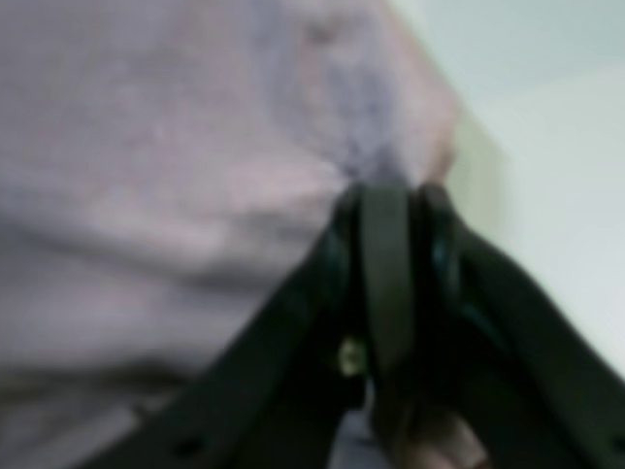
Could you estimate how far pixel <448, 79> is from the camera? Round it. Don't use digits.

fourteen centimetres

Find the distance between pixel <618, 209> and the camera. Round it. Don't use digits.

twelve centimetres

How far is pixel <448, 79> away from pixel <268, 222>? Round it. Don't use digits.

six centimetres

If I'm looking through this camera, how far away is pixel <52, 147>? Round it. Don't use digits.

thirteen centimetres

